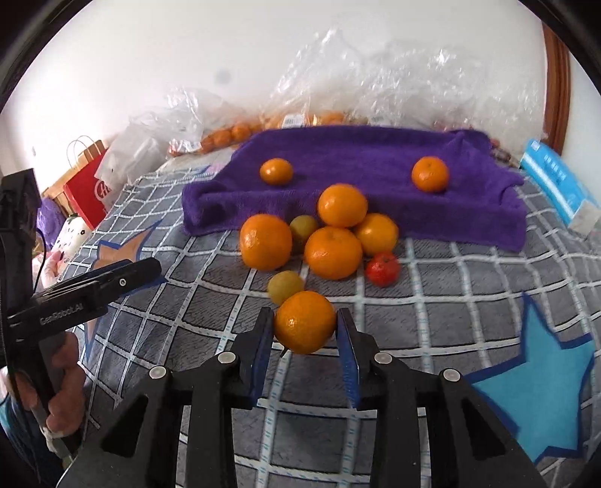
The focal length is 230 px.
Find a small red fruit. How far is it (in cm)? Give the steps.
Position in the image: (382, 270)
Edges: (371, 282), (396, 257)
Size in the image = sqrt((396 - 371)**2 + (282 - 257)**2) = 35 px
Physical size ~ 2.4 cm
Distance = focal length * physical size / size in the image = 230 * 2.4 / 35 = 15.8 cm
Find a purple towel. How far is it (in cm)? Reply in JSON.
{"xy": [479, 209], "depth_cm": 15.1}
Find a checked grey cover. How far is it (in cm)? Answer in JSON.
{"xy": [451, 311], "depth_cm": 13.2}
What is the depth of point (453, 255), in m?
0.165
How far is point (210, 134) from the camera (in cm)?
38.9
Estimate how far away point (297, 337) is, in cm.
10.1
